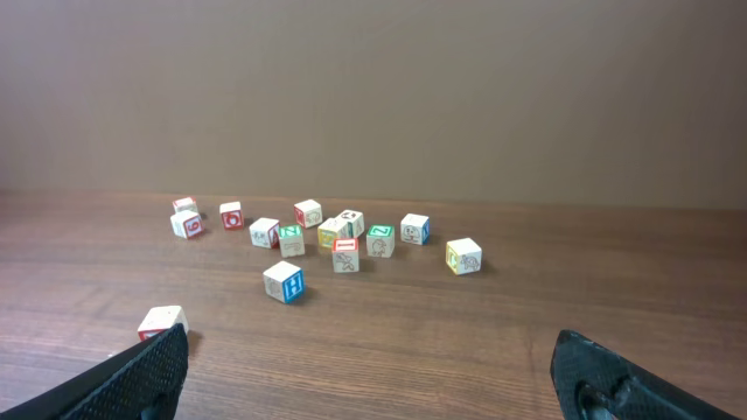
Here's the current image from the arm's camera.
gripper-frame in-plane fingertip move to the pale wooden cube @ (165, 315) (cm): 19.0 left, 16.2 down
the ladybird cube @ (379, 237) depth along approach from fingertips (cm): 34.5
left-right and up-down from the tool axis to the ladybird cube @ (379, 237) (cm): 1.0 right, 15.8 down
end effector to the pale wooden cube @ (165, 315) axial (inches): 7.9
